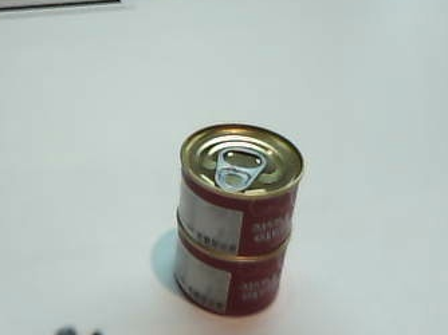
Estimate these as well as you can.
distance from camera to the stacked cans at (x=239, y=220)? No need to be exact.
25 cm

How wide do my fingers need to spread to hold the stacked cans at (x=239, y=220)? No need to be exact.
5 cm

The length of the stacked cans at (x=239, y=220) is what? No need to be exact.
9 cm

